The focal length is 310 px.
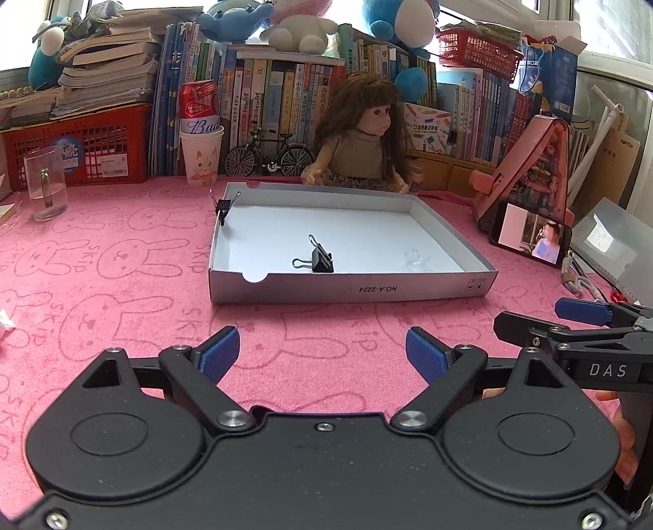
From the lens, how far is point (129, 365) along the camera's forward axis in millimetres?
76

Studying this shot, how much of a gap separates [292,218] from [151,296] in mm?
224

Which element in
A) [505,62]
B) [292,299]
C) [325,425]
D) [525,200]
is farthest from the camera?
[505,62]

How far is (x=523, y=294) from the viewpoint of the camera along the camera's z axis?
1.123 feet

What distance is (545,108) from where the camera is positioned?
577 mm

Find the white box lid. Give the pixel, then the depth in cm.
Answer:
[351,288], 26.9 cm

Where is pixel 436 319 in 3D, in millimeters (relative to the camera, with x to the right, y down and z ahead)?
(110, 61, 280)

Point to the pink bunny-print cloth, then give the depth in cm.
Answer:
(123, 253), 28.9 cm

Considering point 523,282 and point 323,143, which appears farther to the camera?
point 323,143

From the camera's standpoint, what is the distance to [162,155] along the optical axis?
19.58 inches

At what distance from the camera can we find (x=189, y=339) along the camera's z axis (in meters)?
0.21

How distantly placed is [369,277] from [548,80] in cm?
79.3

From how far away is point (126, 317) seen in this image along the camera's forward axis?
21.4 centimetres

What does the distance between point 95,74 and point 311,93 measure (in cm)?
42.6

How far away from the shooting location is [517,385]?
6.7 centimetres

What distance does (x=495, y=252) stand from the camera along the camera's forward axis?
0.44 m

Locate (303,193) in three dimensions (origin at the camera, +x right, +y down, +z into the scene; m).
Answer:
(-0.031, -0.096, 0.451)

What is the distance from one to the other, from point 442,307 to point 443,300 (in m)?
0.01

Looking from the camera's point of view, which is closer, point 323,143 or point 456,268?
point 456,268
